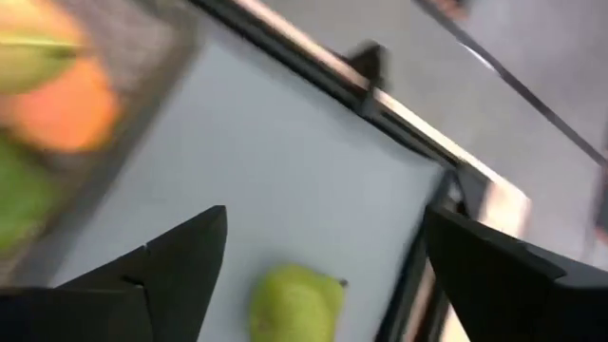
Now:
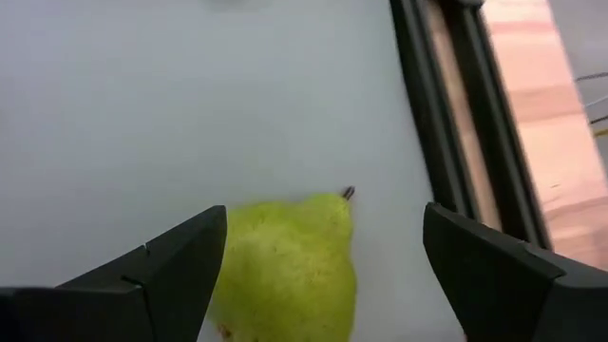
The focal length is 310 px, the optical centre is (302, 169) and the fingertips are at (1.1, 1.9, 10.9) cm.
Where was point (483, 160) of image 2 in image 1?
[423, 314]
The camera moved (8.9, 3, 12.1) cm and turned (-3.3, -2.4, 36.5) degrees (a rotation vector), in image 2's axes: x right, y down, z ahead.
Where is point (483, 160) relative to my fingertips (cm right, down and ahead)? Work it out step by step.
Same point in image 1: (423, 314)
Lens distortion: small, but the point shifts too little to triangulate reliably
Estimated depth ~ 21.9 cm
Right of the camera = (x - centre x) * depth / focal length = (483 - 302) * 21.9 / 310 = 12.8 cm
Down from the camera = (y - centre y) * depth / focal length = (160 - 169) * 21.9 / 310 = -0.6 cm
From the fingertips = (right, down, depth) - fingertips = (12.8, -0.6, 21.9) - (1.1, 1.9, 10.9) = (11.7, -2.5, 11.0) cm
If I closed now, would that point be between the fingertips? no
